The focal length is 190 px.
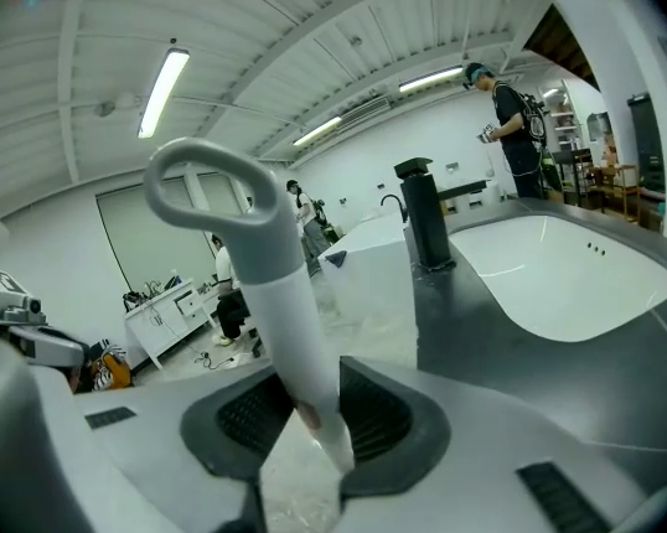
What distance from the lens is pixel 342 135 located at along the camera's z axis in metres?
3.810

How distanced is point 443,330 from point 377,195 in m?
4.739

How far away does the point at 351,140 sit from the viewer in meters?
4.073

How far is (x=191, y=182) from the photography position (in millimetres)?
2623

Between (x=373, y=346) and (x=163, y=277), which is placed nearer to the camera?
(x=373, y=346)

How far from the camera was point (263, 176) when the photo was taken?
0.211 feet

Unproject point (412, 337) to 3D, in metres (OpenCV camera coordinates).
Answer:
(0.505, 0.452, 1.119)

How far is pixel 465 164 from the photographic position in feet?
11.000

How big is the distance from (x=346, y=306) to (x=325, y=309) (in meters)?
0.381

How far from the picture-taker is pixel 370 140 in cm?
392.5

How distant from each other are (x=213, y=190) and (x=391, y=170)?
3.913 m

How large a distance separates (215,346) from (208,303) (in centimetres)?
117.2

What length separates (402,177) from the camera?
0.273m

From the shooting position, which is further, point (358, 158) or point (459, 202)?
point (358, 158)

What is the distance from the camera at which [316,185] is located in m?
4.917

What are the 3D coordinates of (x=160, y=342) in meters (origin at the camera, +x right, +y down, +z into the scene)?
(-2.047, 0.927, 1.630)

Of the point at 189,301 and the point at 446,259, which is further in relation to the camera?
the point at 189,301
